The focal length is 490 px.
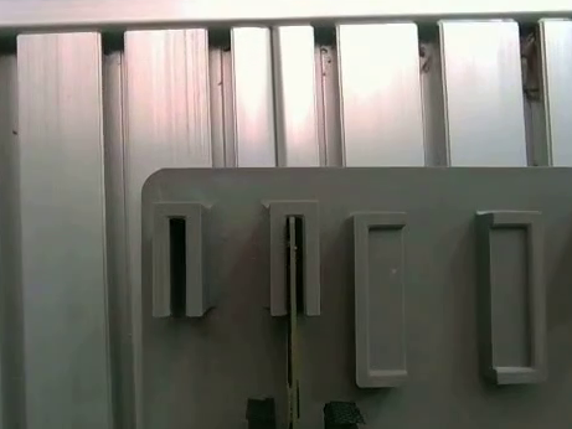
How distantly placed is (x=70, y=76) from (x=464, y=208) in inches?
5.99

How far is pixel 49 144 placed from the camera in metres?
0.179

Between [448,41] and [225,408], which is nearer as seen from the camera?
[225,408]

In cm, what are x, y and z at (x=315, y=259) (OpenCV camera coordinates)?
(0.9, 1.4, 15.6)

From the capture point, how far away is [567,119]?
0.630ft

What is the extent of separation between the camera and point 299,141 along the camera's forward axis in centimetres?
18.4

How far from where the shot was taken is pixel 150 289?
171 mm

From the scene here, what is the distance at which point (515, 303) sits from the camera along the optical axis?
0.555 ft

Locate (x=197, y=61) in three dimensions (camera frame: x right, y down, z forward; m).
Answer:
(-0.033, -0.057, 0.184)

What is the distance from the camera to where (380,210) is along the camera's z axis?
174 mm

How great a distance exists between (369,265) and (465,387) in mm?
58

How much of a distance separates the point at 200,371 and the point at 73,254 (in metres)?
0.063

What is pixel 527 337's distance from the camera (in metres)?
0.168

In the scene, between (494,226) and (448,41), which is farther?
(448,41)

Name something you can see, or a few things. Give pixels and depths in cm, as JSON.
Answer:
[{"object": "slatted counter", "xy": [24, 238], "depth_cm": 17.5}, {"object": "grey holder tray", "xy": [432, 424], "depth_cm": 17.3}]

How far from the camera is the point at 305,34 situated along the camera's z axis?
0.187m

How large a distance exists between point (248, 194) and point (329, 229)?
0.101ft
